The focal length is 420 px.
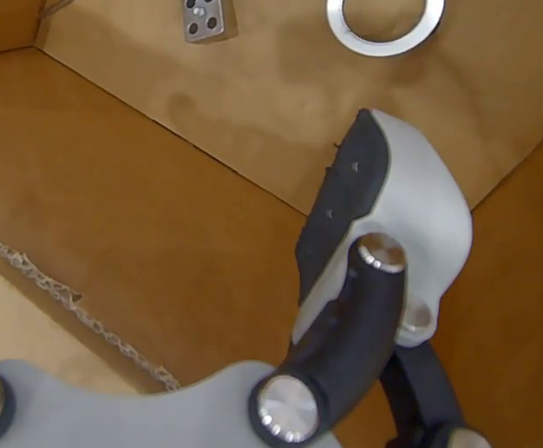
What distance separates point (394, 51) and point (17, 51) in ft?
0.785

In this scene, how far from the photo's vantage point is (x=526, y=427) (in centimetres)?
15.2

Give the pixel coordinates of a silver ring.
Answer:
(333, 4)

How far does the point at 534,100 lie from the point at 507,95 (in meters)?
0.012

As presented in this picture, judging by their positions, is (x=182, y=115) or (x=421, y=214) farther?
(x=182, y=115)

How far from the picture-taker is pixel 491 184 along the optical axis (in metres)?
0.246

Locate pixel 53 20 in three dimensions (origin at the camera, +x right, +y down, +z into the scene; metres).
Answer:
(-0.148, -0.138, 0.239)

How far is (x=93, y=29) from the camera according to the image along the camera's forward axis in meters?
0.239

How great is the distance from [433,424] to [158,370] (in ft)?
0.343

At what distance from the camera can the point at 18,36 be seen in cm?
23.2

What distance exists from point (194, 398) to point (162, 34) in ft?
0.738

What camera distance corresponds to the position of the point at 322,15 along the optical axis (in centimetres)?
21.4

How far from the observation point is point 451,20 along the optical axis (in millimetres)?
207

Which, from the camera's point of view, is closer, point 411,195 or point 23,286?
point 411,195

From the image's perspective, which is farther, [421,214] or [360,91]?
[360,91]

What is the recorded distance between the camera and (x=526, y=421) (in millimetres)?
154

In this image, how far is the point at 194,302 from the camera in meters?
0.192

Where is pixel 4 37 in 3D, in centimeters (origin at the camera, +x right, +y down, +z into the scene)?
(-17.4, -11.8, 22.1)

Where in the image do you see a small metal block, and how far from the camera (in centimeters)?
(206,4), 21.0 centimeters
